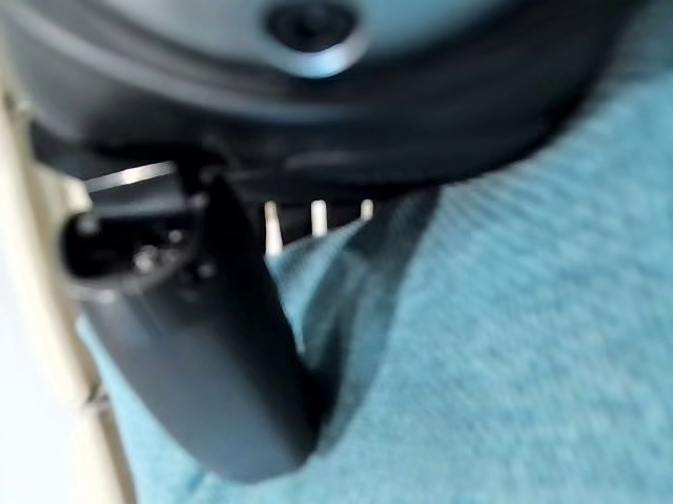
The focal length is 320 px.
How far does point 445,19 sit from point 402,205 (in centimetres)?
3.9

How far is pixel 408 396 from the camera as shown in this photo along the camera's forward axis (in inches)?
2.71

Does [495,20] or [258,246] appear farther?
[258,246]

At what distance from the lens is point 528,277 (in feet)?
0.18

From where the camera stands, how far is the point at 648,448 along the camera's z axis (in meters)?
0.04

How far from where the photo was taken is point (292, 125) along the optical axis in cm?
5.0

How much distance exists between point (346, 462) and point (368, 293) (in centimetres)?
4.1

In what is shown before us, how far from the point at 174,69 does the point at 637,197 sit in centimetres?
6.9

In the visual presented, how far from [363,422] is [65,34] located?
3.35 inches

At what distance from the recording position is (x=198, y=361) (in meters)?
0.06

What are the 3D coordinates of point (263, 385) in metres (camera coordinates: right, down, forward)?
(-0.015, 0.025, 0.066)

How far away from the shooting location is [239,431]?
0.07 m

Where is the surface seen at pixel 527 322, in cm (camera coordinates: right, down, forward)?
(3.3, 1.0, 5.5)

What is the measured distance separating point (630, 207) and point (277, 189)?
0.06 meters

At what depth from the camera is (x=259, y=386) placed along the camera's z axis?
2.57 inches

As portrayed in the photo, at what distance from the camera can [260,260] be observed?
66 mm

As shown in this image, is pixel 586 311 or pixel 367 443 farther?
pixel 367 443

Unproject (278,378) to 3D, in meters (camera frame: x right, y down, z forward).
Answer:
(-0.012, 0.025, 0.068)

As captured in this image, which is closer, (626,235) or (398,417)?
(626,235)

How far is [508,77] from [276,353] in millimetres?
64

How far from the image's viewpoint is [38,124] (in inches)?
2.14
